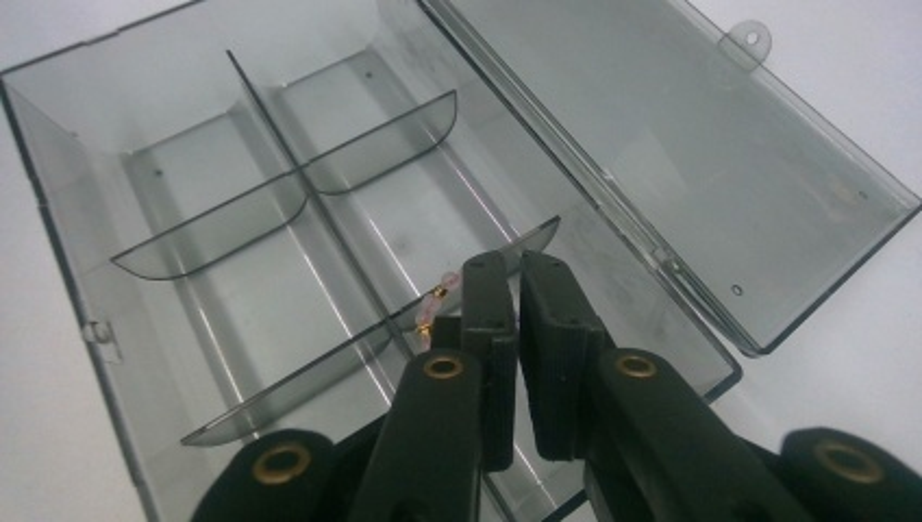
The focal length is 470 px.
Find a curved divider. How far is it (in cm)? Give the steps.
Position in the image: (209, 235)
Edges: (135, 273), (454, 114)
Span in the image = sqrt((454 - 135)**2 + (273 - 114)**2) = 356 px
Real span ~ 11.8 cm
Distance = focal length * real span / span in the image = 470 * 11.8 / 356 = 15.6 cm
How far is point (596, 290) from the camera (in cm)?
14.9
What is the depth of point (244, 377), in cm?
14.8
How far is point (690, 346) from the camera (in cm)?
11.8
